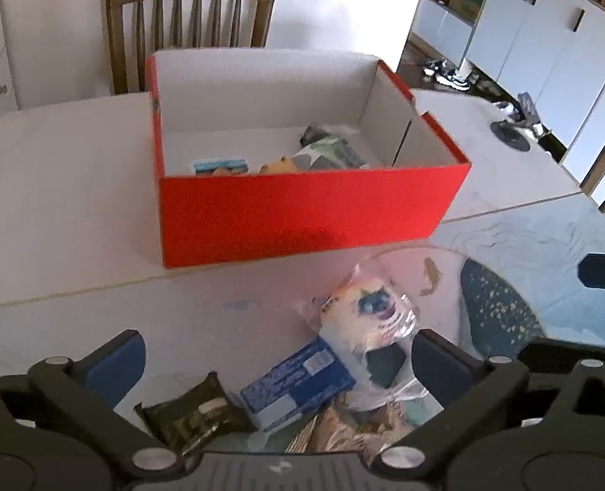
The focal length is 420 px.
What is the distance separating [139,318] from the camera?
0.32 m

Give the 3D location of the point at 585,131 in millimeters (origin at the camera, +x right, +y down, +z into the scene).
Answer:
(1537, -595, 1852)

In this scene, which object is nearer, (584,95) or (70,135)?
(70,135)

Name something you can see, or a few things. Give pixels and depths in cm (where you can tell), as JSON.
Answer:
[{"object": "dark wrapper", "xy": [196, 413], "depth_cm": 25.5}, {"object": "blue pack", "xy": [298, 385], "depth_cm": 28.7}, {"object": "clear bag", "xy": [368, 314]}, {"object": "red box", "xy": [312, 218], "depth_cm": 36.0}, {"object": "table", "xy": [29, 207], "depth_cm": 36.9}]

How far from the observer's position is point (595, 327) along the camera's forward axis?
41.4 centimetres

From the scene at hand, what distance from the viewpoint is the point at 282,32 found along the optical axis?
1.18 metres

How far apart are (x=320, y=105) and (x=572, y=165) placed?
6.925 feet

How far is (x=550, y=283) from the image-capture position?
446 millimetres

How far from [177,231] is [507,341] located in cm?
32.6

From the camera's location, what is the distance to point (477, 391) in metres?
0.08

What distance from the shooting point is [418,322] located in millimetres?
377

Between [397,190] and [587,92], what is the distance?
2149mm

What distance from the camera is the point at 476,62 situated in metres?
2.45

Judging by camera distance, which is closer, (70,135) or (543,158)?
(70,135)

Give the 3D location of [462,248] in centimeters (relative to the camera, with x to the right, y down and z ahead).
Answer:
(17.9, 0.5, 45.3)

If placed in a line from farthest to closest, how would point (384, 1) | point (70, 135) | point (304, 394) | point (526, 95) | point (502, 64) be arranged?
1. point (502, 64)
2. point (384, 1)
3. point (526, 95)
4. point (70, 135)
5. point (304, 394)

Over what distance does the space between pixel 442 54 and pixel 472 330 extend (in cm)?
286.4

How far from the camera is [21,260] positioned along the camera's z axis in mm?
329
